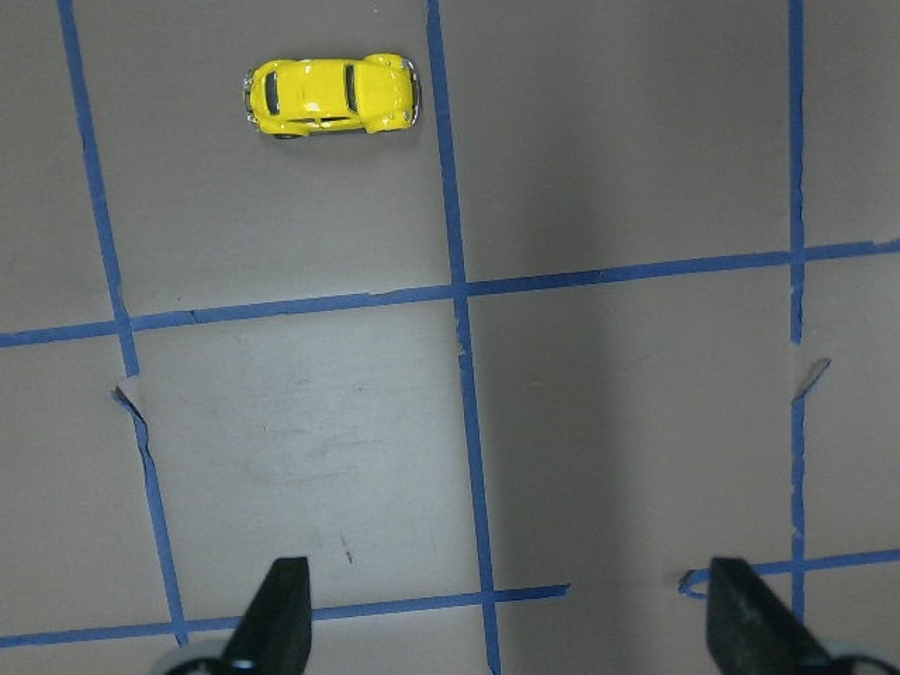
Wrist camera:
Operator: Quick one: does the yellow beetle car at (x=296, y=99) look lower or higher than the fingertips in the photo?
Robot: Higher.
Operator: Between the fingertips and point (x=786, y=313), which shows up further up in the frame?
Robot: Point (x=786, y=313).
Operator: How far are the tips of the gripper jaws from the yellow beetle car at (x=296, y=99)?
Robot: 34.6 centimetres.
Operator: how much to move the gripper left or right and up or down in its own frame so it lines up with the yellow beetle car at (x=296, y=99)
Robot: Left: 11.4 centimetres, up: 18.0 centimetres.
